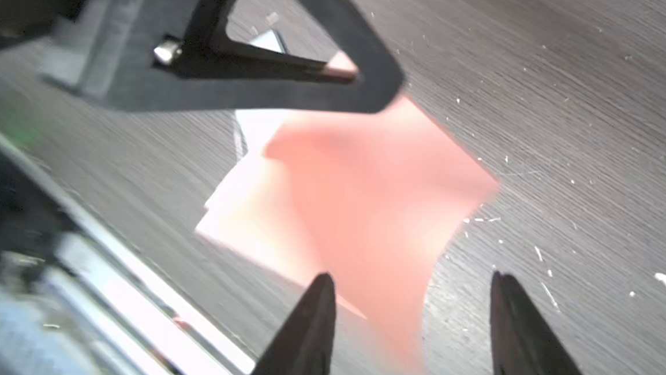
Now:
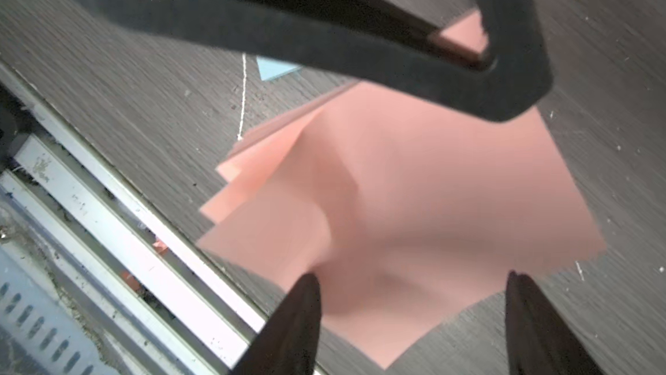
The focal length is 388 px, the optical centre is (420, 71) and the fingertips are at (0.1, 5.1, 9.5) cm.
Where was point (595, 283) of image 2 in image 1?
[571, 314]
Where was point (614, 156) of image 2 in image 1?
[570, 190]
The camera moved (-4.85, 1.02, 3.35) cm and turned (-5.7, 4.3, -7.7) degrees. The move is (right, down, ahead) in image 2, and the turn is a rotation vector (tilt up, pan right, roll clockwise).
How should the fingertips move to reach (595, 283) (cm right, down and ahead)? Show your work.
Match in image 1: (571, 314)
Lens distortion: small
Corrected for the turn = (571, 314) rotated by (5.7, -4.3, 7.7) degrees = (503, 273)
Shift in x = 503 - 595 = -92 px
Pixels from centre = 503 - 420 = 83 px
Depth = (focal length * move right - pixels from centre * move ahead) / shift = (388 * (-4.85) - 83 * 3.35) / (-92) = (-1881.8 - 278.05) / (-92) = -2159.85 / (-92) = 23.5 cm
Right of the camera: about 10.7 cm
Down from the camera: about 12.0 cm
Offset = (right, down, depth) - fingertips = (10.7, 12.0, 23.5) - (0.1, 5.1, 9.5) = (10.6, 6.9, 14.0) cm
Would closing now pinch that exact spot? no
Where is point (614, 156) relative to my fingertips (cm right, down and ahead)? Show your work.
Match in image 1: (570, 190)
Lens distortion: small
Corrected for the turn = (570, 190) rotated by (5.7, -4.3, 7.7) degrees = (520, 163)
Shift in x = 520 - 614 = -94 px
Pixels from centre = 520 - 420 = 100 px
Depth = (focal length * move right - pixels from centre * move ahead) / shift = (388 * (-4.85) - 100 * 3.35) / (-94) = (-1881.8 - 335) / (-94) = -2216.8 / (-94) = 23.6 cm
Right of the camera: about 11.9 cm
Down from the camera: about 4.9 cm
Offset = (right, down, depth) - fingertips = (11.9, 4.9, 23.6) - (0.1, 5.1, 9.5) = (11.8, -0.2, 14.1) cm
Would closing now pinch that exact spot? no
